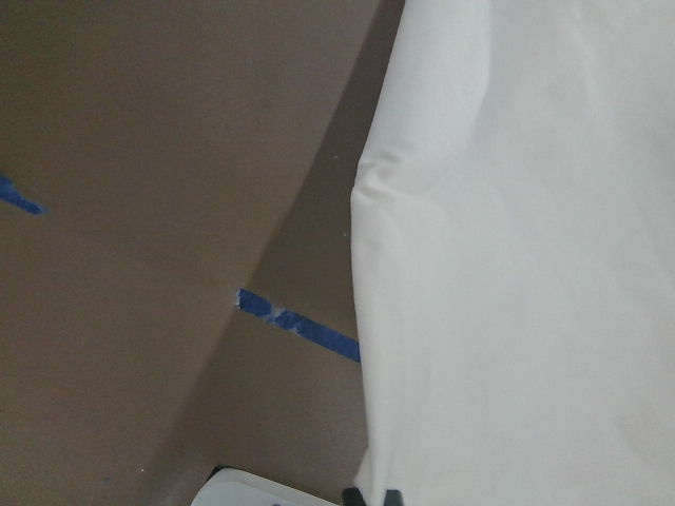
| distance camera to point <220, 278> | 24.6 centimeters |
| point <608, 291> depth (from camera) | 27.6 centimeters |
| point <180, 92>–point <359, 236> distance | 11.1 centimeters |
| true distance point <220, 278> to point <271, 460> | 9.9 centimeters |
